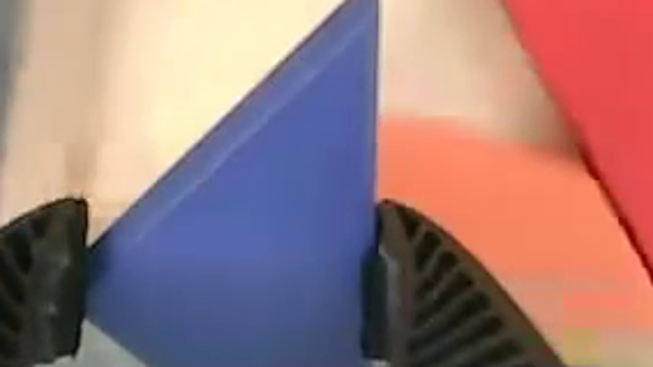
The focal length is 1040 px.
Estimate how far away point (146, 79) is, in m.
0.154
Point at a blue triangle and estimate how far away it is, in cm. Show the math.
Pixel: (227, 275)
Edge pixels: (96, 248), (366, 253)
Apparent span = √((366 - 96)² + (253 - 248)²) = 270 px
Actual span ≈ 3.2 cm
Distance = focal length · actual span / apparent span = 1040 · 3.2 / 270 = 12.3 cm
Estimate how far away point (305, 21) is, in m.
0.154
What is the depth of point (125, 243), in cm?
11.9
